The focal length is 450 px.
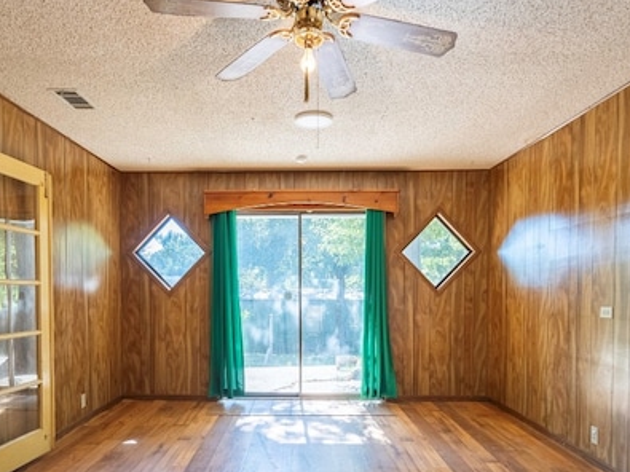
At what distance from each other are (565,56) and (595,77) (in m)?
0.41

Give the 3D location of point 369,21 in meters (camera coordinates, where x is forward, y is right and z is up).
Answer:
(1.73, 0.20, 0.80)

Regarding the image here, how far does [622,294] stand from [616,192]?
0.65m

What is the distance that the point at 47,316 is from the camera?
325 cm

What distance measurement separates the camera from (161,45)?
229 cm

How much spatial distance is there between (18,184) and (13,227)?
31 cm

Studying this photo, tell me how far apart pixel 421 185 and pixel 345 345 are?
6.34 ft

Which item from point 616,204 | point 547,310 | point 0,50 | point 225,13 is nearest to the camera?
point 225,13

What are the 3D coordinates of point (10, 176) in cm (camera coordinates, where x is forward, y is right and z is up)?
(297, -201, 39)

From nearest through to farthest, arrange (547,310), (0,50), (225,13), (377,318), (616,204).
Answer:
1. (225,13)
2. (0,50)
3. (616,204)
4. (547,310)
5. (377,318)

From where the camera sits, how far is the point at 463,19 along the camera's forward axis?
2.10 m

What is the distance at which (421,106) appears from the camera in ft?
10.3

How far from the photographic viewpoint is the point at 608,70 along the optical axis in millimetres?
2638

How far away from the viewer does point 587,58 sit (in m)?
2.48

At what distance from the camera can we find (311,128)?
356 centimetres

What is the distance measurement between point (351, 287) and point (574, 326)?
2222 millimetres

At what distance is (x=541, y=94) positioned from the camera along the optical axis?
116 inches

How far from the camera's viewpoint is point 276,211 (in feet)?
16.5

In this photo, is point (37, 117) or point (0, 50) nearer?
point (0, 50)

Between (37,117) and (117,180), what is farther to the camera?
(117,180)

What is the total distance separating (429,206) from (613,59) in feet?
8.50

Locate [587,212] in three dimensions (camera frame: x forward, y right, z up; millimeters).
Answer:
(3244, 1915, 157)

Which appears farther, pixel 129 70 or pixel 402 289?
pixel 402 289
